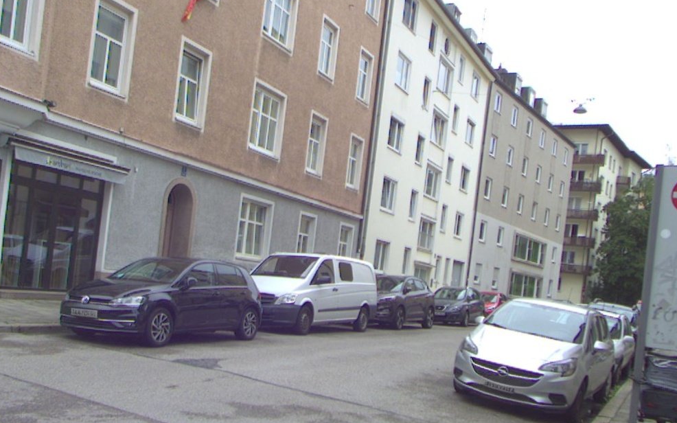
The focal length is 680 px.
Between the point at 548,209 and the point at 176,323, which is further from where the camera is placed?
the point at 548,209

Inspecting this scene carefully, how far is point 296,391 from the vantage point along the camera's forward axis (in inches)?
323

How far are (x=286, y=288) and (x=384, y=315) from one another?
5734mm

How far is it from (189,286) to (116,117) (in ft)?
21.6

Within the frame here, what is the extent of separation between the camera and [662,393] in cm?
742

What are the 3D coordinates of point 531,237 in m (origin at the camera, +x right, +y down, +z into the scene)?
(14.76, 2.01, 53.85)

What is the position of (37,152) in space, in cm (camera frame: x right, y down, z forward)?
(-615, -117, 1352)

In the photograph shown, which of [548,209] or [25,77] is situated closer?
[25,77]

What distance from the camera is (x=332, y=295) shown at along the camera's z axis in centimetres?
1614

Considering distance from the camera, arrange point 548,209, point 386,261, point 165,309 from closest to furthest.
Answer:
1. point 165,309
2. point 386,261
3. point 548,209

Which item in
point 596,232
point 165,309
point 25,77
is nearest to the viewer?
point 165,309

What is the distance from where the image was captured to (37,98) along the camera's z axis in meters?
13.3

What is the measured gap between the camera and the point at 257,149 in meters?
21.7

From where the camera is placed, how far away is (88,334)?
429 inches

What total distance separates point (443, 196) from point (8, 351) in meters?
31.7

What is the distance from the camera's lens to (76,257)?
15488 millimetres

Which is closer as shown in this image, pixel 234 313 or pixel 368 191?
pixel 234 313

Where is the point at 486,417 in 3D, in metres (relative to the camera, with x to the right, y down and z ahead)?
(1.82, 2.46, 8.35)

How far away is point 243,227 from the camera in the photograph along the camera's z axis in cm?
2132

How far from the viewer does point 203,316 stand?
37.0ft

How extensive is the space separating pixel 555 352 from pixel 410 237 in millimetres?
25302

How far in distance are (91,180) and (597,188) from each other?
64778mm

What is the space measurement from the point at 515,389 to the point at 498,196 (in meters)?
39.7
